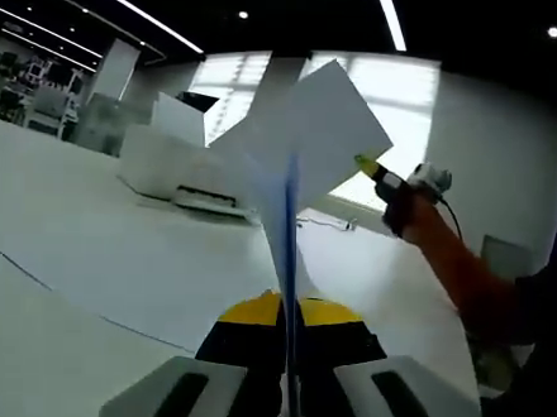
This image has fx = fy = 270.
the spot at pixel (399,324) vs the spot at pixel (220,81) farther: The spot at pixel (220,81)
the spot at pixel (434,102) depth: 2.3 m
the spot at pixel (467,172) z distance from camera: 2.1 m
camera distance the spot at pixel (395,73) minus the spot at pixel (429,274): 1.8 m
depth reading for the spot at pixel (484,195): 2.0 m
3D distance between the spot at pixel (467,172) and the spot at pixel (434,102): 0.8 m
